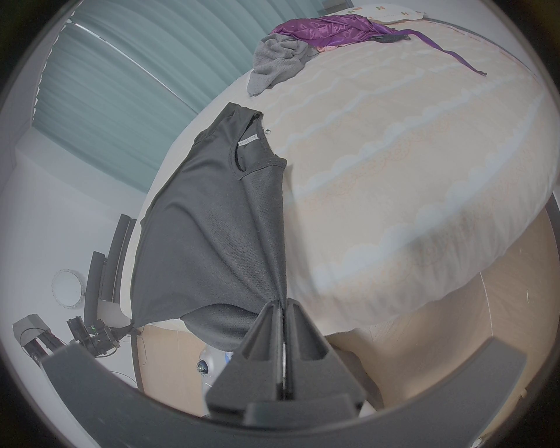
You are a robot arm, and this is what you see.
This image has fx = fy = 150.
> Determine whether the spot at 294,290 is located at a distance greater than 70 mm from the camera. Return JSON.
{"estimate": true}
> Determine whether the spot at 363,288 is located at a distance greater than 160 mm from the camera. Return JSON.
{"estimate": false}
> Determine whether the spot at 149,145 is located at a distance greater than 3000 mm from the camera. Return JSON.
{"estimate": false}
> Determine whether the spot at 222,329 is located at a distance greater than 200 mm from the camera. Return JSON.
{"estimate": false}
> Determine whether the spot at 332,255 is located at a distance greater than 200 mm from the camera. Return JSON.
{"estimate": false}
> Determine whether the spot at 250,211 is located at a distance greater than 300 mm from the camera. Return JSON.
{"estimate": false}
